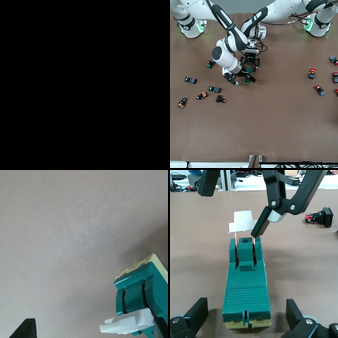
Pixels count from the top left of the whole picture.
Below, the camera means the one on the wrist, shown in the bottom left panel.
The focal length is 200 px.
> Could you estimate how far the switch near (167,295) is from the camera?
As far as I can tell, the switch near (167,295) is 16.6 centimetres from the camera.
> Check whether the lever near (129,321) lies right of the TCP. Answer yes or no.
Yes.
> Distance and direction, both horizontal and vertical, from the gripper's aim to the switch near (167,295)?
To line the gripper up with the switch near (167,295), it should move 6.2 centimetres right and 2.1 centimetres up.
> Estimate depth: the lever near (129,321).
The depth of the lever near (129,321) is 15.0 centimetres.
